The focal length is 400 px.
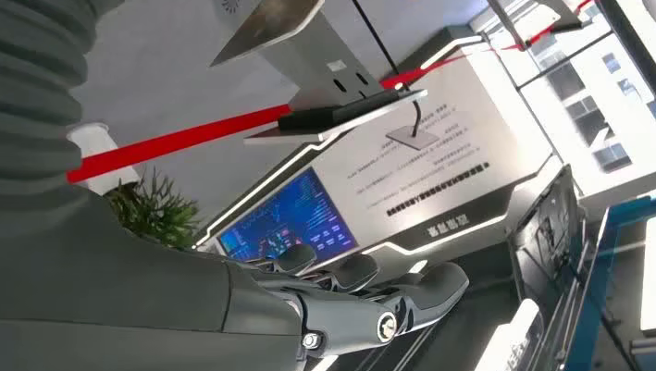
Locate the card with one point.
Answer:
(284, 6)

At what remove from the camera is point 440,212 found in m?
4.34

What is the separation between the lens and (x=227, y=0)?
3.657 ft

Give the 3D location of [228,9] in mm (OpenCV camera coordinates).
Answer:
(-275, -491, 1116)

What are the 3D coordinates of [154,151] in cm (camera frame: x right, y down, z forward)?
(-37.3, -7.4, 87.1)

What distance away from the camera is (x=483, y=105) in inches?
153.81

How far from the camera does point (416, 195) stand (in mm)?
4470

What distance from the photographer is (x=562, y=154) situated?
4089 mm

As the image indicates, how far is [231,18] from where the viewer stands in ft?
3.67

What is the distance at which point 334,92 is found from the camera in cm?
98.0

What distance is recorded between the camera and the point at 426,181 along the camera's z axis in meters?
4.38
